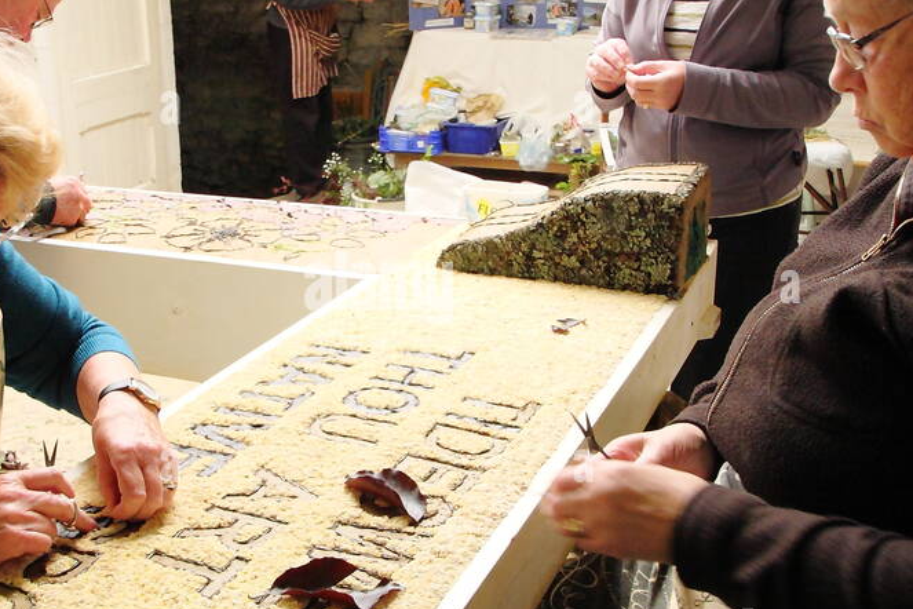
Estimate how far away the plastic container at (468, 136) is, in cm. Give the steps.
Opposite edges: (442, 136), (500, 138)
Physical span ≈ 36.9 cm
Span in pixels = √((500 - 442)² + (138 - 136)²) = 58 px
Focal length ≈ 1140 px
Distance from the camera = focal length × physical span / span in pixels = 1140 × 36.9 / 58 = 725.3 cm
